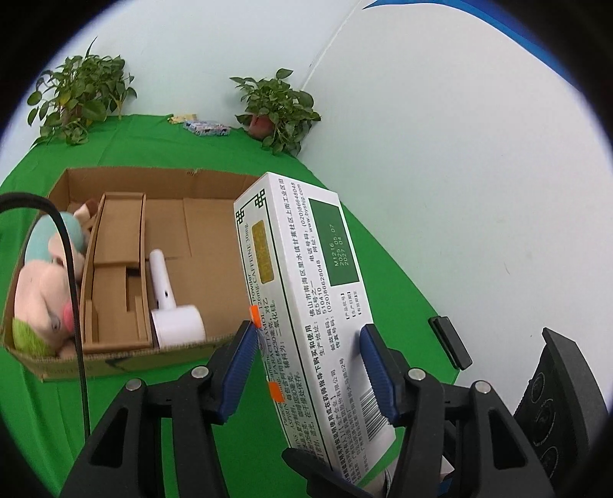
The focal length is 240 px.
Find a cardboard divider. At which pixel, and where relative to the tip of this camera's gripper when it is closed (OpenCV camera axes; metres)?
(115, 269), offset (-0.248, -0.030, 0.097)

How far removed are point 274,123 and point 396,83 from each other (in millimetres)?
536

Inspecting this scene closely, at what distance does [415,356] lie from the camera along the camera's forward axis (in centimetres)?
43.6

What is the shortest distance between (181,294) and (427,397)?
32.2 cm

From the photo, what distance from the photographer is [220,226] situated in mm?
433

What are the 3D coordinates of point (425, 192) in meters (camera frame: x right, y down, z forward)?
(0.354, -0.220, 0.625)

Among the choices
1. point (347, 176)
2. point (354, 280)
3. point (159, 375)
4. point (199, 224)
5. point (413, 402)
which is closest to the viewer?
point (413, 402)

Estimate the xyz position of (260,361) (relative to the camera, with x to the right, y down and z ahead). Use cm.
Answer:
(-6.4, 12.9, 29.1)

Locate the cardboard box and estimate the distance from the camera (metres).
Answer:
(161, 180), 0.374 metres

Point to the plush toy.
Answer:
[42, 284]

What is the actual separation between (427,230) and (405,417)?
2.220ft

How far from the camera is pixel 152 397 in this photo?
6.0 centimetres

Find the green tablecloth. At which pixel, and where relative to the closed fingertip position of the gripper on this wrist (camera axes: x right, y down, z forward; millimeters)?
(387,287), offset (200, 22, 447)

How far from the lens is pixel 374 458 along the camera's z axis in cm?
9.9

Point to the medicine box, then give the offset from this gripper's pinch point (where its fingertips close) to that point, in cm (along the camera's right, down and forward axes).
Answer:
(306, 291), offset (-0.1, -2.3, -2.6)

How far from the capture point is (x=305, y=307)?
0.102 m

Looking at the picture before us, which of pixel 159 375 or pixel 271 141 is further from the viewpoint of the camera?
pixel 271 141

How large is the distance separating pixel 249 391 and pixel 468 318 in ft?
1.975

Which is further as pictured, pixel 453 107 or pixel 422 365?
pixel 453 107

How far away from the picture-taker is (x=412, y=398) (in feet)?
0.217

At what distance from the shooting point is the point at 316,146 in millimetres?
962

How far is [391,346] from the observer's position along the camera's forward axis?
42.7 centimetres
